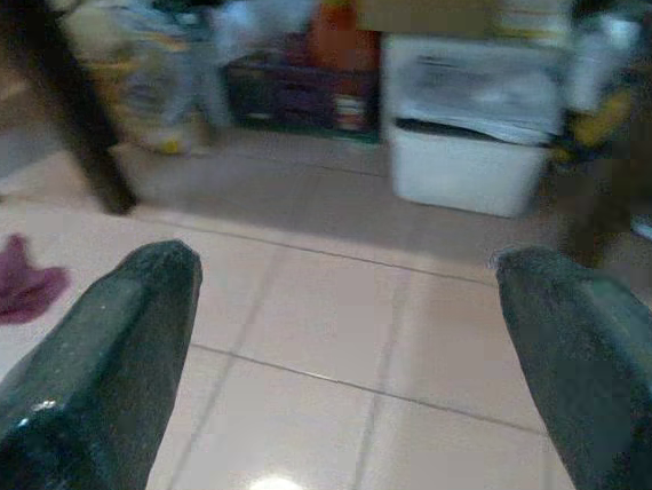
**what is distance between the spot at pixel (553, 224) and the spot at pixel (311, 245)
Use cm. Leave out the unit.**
52.8

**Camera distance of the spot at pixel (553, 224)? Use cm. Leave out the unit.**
99.7

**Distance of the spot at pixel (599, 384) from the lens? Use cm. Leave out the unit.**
6.5

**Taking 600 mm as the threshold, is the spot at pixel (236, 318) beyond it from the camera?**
Yes

